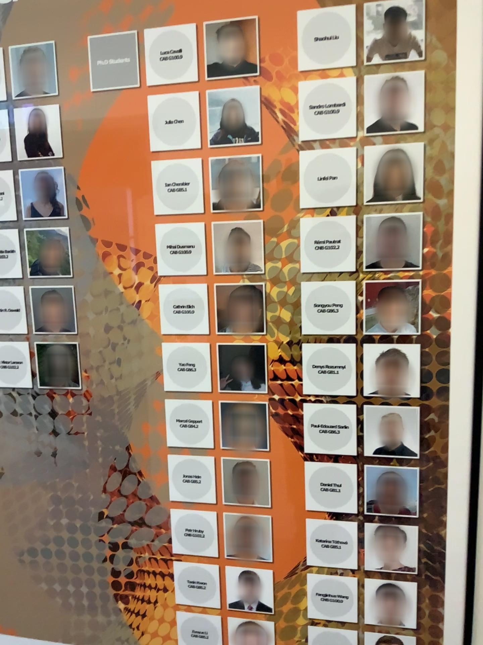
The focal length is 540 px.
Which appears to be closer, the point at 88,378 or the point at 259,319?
the point at 259,319

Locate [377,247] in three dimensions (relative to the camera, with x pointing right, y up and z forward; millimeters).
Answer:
(185, 93, 726)

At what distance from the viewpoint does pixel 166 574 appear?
864 millimetres

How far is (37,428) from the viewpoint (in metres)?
0.88

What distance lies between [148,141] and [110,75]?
0.36 ft

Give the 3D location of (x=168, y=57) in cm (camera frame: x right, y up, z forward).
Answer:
(-10, 36, 75)

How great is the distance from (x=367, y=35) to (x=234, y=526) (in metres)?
0.72

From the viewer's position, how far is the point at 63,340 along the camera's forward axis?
85 centimetres

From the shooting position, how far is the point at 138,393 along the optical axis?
0.83 m

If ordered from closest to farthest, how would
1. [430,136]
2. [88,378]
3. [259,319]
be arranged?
[430,136] < [259,319] < [88,378]

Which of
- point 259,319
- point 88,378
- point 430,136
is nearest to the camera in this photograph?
point 430,136

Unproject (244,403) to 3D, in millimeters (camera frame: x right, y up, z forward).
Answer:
(5, -130, 796)

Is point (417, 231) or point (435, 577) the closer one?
point (417, 231)

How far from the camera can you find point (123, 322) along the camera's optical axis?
2.68ft

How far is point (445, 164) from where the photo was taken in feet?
2.28

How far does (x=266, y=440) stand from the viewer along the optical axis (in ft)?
2.62

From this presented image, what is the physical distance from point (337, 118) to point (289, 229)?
158 mm

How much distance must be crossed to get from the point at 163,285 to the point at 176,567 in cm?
45

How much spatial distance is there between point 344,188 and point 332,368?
248mm

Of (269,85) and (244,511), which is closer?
(269,85)

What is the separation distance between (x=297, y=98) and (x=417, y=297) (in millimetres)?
313

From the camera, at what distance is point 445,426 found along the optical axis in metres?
0.74

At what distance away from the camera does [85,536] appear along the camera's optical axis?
89 cm
